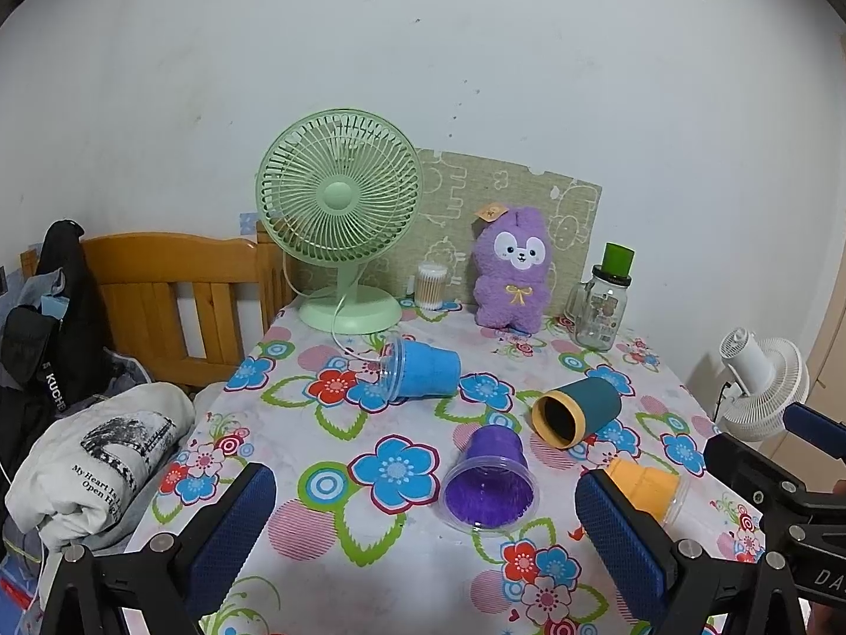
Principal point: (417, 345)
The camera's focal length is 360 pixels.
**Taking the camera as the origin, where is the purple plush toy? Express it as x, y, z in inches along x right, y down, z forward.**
5.9, -7.4, 22.6

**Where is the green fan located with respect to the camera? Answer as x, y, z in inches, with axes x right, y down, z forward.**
-3.9, -8.4, 15.3

